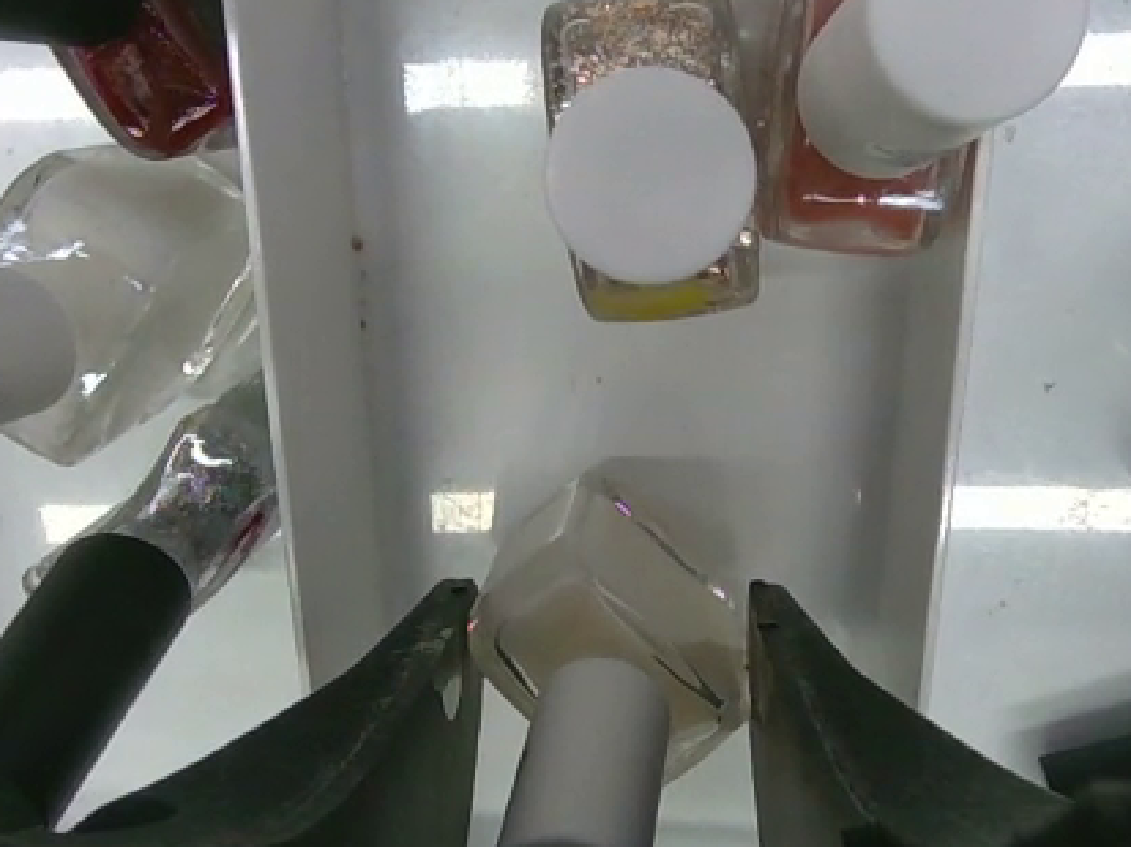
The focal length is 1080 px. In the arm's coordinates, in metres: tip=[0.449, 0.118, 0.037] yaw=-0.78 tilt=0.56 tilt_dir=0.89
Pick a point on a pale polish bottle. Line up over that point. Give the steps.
Pale polish bottle: at (599, 703)
Spot straight below the gripper: (616, 604)
Offset right in the image ≈ 0.001 m
Offset up in the image ≈ 0.004 m
Image right, in the arm's axes = (cos(yaw), sin(yaw)) = (cos(-0.78), sin(-0.78)) = (0.711, -0.703)
Image up, in the arm's axes = (-sin(yaw), cos(yaw)) = (0.703, 0.711)
Move = offset right × image right + offset up × image up = 0.001 × (0.711, -0.703) + 0.004 × (0.703, 0.711) = (0.004, 0.002) m
New position = tip + move = (0.449, 0.118) + (0.004, 0.002) = (0.453, 0.120) m
Length of the move = √(0.004² + 0.002²) = 0.004 m
Lined up before moving (within 0.02 m)? 0.004 < 0.02, so yes
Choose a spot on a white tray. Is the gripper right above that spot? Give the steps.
White tray: at (845, 430)
Spot straight below the gripper: (616, 604)
Offset right in the image ≈ 0.032 m
Offset up in the image ≈ 0.020 m
Image right, in the arm's axes = (cos(yaw), sin(yaw)) = (cos(-0.78), sin(-0.78)) = (0.711, -0.703)
Image up, in the arm's axes = (-sin(yaw), cos(yaw)) = (0.703, 0.711)
Move = offset right × image right + offset up × image up = 0.032 × (0.711, -0.703) + 0.020 × (0.703, 0.711) = (0.037, -0.008) m
New position = tip + move = (0.449, 0.118) + (0.037, -0.008) = (0.486, 0.110) m
Length of the move = √(0.037² + (-0.008)²) = 0.038 m
Lined up (within 0.02 m)? 0.038 ≥ 0.02, so no
